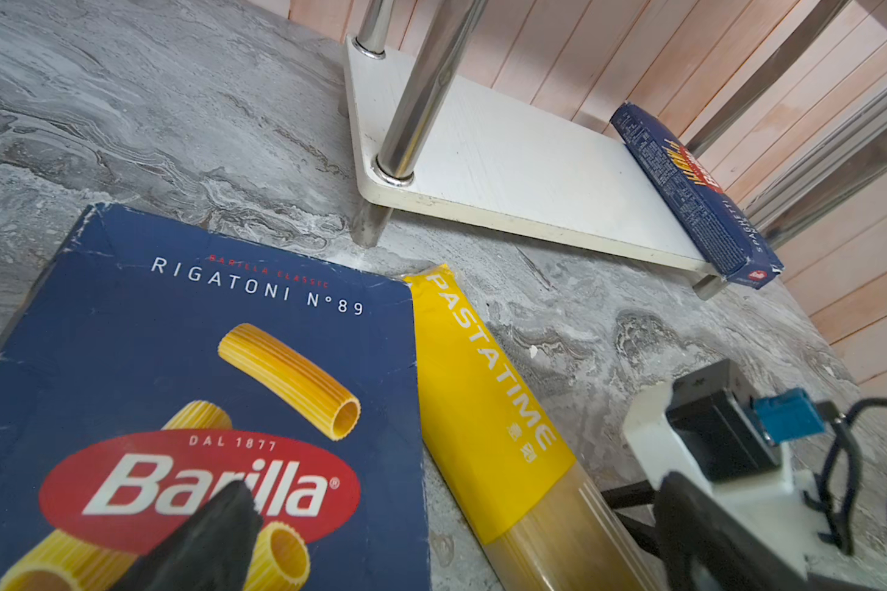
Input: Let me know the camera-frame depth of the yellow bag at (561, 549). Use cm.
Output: about 20.5 centimeters
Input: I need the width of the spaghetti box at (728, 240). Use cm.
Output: about 6.0 centimeters
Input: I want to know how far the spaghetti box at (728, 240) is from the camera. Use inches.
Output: about 16.6 inches
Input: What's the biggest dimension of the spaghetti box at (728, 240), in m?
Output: about 0.272 meters
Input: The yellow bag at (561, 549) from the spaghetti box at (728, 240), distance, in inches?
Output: about 13.9 inches
